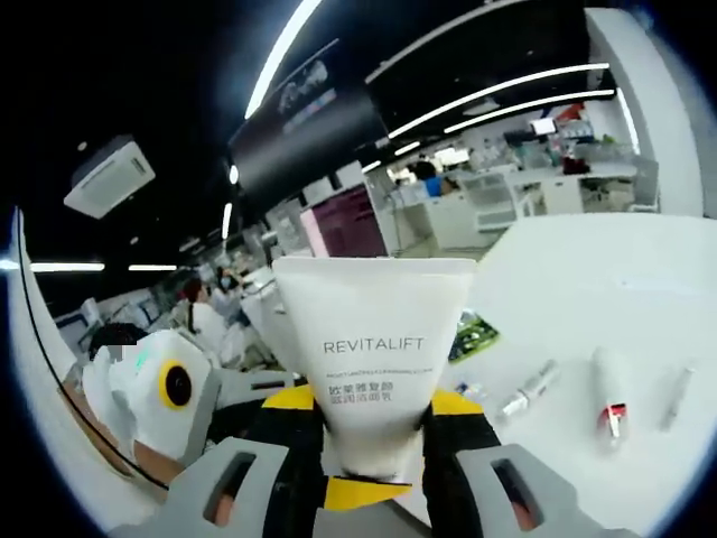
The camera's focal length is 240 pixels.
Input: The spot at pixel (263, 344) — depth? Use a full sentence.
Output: The camera sees the spot at pixel (263, 344) at a depth of 202.0 centimeters.
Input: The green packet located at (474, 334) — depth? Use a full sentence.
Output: The camera sees the green packet located at (474, 334) at a depth of 45.6 centimeters.
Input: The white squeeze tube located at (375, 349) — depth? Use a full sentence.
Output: The camera sees the white squeeze tube located at (375, 349) at a depth of 7.1 centimeters.
